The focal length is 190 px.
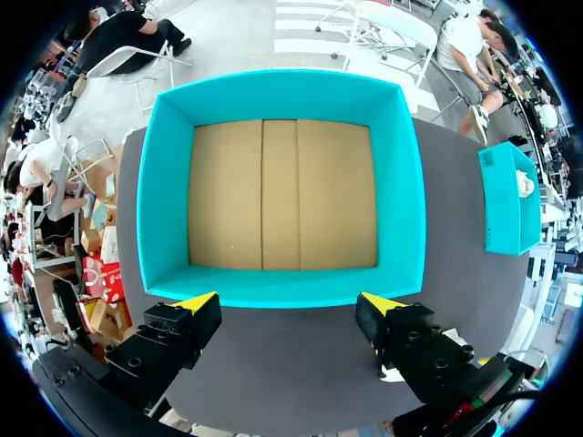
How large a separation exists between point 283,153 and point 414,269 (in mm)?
284

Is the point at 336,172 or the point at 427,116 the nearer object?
the point at 336,172

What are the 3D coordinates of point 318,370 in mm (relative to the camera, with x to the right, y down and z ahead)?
(65, 334, 341)

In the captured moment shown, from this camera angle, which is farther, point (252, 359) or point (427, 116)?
point (427, 116)

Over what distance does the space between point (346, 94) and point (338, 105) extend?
3.4 centimetres

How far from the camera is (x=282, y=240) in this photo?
13.11 inches

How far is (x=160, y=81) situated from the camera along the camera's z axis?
1064mm

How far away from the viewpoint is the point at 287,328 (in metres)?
0.340

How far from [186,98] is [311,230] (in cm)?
31.4

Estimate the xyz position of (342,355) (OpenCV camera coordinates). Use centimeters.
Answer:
(11.5, 29.2, 34.1)

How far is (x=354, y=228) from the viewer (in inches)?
13.18

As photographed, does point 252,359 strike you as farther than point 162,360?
Yes

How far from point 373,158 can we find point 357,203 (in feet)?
0.314

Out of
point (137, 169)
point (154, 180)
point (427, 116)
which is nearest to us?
point (154, 180)

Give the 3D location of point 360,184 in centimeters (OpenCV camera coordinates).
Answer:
(13.0, -7.1, 33.5)

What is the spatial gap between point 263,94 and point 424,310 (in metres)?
0.320

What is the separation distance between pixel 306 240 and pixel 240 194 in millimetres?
142

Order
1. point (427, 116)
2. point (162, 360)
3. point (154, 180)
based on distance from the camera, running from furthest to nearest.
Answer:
point (427, 116)
point (154, 180)
point (162, 360)

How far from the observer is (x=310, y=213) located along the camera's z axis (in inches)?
13.12

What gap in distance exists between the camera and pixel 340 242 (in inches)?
13.15

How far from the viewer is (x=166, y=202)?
262 millimetres

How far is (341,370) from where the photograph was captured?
34.1 centimetres

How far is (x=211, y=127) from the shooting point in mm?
330
